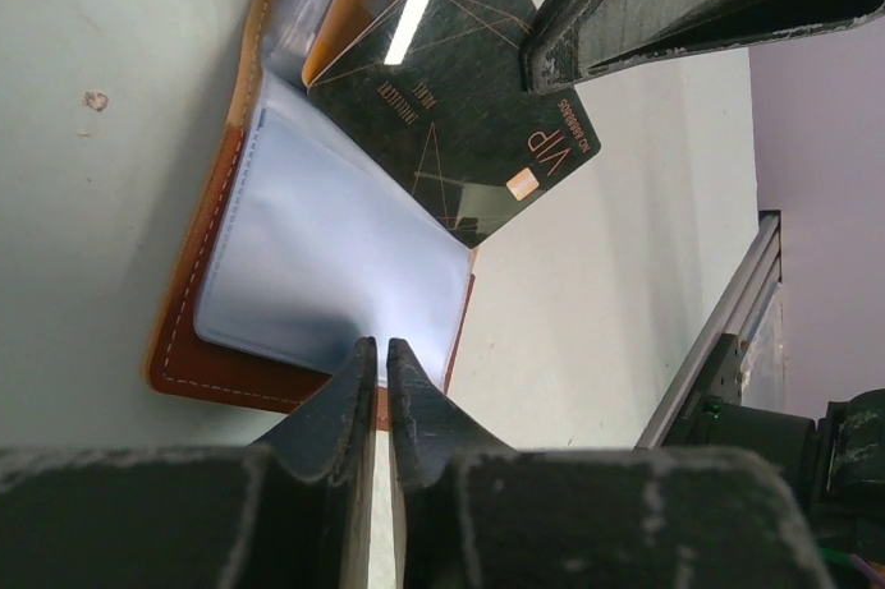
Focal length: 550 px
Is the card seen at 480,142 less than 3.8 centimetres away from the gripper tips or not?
No.

